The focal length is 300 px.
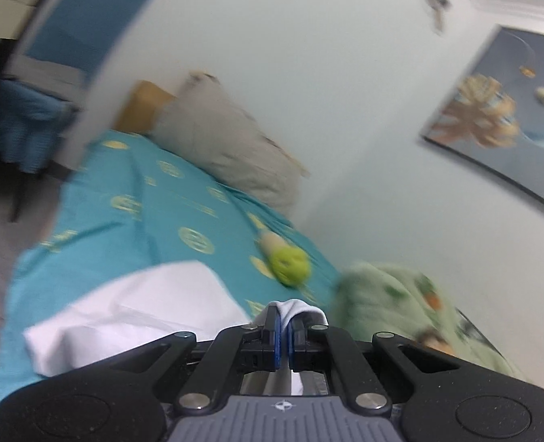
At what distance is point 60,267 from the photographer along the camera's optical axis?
0.303 m

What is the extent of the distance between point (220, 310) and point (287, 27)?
1.239m

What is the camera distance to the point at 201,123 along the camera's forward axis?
104.5 centimetres

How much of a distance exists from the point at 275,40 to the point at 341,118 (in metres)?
0.525

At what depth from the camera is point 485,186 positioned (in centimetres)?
97.2

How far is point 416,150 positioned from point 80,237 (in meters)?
1.398

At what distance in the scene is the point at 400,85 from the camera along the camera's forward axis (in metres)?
1.461

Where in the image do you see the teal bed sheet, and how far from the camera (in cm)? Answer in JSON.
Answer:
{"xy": [139, 201], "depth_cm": 59.1}

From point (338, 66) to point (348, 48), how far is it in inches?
4.55

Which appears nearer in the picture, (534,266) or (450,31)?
(534,266)

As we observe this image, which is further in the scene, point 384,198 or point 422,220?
point 384,198

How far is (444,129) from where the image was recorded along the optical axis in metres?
1.204

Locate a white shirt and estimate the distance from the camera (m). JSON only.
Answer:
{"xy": [139, 311], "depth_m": 0.322}

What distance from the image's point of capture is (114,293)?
0.323 m

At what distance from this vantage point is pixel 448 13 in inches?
50.81

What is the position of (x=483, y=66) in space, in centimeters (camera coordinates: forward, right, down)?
(112.4, 108.5, -83.4)

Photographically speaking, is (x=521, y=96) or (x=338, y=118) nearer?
(x=521, y=96)

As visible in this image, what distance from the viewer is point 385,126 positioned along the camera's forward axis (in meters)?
1.525

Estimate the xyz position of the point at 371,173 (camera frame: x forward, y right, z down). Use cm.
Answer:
(147.8, 50.9, -25.1)
